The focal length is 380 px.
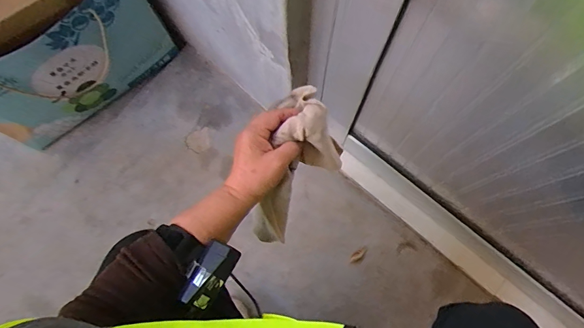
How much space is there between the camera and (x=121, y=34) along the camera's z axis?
77.5 centimetres

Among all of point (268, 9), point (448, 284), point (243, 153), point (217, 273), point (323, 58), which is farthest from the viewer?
point (448, 284)

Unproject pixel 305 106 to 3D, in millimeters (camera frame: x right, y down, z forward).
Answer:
(16, -69, 465)

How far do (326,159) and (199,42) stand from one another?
562 millimetres

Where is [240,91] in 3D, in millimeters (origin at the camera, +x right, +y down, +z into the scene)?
(-124, -173, 918)

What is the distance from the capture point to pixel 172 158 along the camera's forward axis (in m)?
0.932

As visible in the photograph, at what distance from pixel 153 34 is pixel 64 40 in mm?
188

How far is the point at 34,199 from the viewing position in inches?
35.57

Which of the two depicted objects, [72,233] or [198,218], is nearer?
[198,218]

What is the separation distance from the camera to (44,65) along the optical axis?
2.319 ft

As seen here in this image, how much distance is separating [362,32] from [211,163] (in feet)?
1.747

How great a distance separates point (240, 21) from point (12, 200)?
79.2cm

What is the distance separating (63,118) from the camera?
90.4cm

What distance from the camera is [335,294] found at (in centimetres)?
80.7

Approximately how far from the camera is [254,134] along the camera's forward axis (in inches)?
17.05

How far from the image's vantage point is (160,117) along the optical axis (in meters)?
0.948

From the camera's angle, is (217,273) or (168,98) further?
(168,98)

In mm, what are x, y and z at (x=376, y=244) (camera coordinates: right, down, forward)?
(183, 174, 830)

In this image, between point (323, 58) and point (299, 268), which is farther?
point (299, 268)

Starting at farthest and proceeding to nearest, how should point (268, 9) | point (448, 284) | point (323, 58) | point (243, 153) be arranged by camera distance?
point (448, 284) → point (323, 58) → point (268, 9) → point (243, 153)

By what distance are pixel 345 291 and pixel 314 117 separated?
1.632 feet

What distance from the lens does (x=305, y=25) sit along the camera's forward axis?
52.4cm

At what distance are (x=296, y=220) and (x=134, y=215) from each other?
14.92 inches
